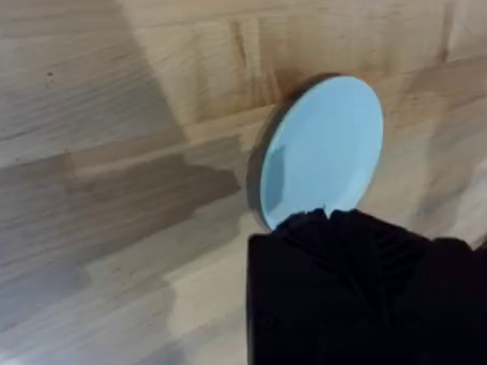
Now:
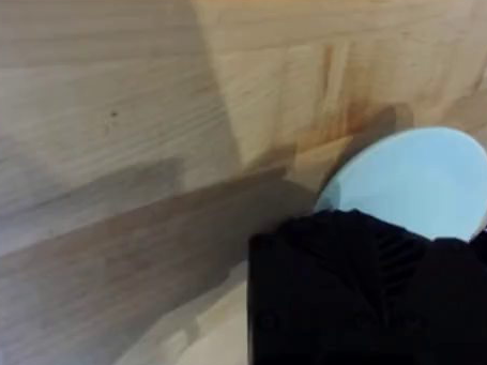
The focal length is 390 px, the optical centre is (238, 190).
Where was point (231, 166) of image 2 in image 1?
[164, 120]
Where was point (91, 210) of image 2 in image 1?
[46, 146]
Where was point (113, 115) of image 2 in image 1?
[50, 74]
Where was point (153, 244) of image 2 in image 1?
[105, 181]
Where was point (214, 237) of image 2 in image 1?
[164, 182]
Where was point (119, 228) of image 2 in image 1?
[72, 163]
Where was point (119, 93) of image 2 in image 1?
[51, 59]
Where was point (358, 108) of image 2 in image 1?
[287, 75]
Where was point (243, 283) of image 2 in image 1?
[207, 231]
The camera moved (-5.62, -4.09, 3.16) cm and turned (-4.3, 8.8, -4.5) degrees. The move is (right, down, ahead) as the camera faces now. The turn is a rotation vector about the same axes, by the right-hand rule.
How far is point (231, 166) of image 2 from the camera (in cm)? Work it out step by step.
In image 1: (164, 120)
Lens distortion: small
Without the rotation = (164, 120) rotated by (4.3, -8.8, 4.5) degrees = (105, 77)
Disparity in x = 105 - 231 = -126 px
Pixels from centre = 105 - 238 = -133 px
Depth = (focal length * move right - pixels from centre * move ahead) / disparity = (390 * (-5.62) - (-133) * 3.16) / (-126) = (-2191.8 - (-420.28)) / (-126) = -1771.52 / (-126) = 14.1 cm
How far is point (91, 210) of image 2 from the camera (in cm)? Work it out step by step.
In image 1: (46, 146)
Lens distortion: small
Without the rotation = (46, 146) rotated by (4.3, -8.8, 4.5) degrees = (-33, 91)
Disparity in x = -33 - 91 = -124 px
Pixels from centre = -33 - 238 = -271 px
Depth = (focal length * move right - pixels from centre * move ahead) / disparity = (390 * (-5.62) - (-271) * 3.16) / (-124) = (-2191.8 - (-856.36)) / (-124) = -1335.44 / (-124) = 10.8 cm
